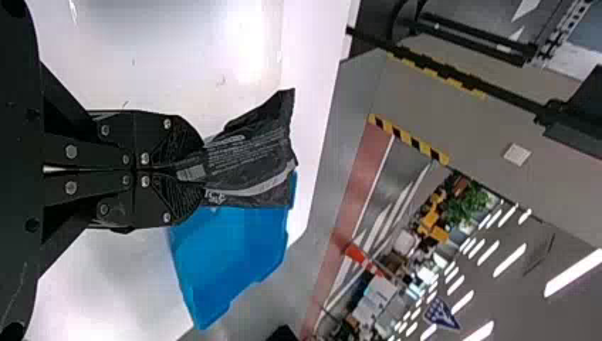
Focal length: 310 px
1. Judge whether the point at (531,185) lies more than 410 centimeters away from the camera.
nope
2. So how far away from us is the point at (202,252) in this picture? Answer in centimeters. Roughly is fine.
57 centimeters
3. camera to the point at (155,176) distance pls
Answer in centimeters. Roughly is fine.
16 centimeters
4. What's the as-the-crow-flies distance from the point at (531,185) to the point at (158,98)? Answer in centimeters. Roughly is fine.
252 centimeters
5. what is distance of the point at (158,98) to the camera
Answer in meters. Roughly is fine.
0.35 meters
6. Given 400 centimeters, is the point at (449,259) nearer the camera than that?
nope
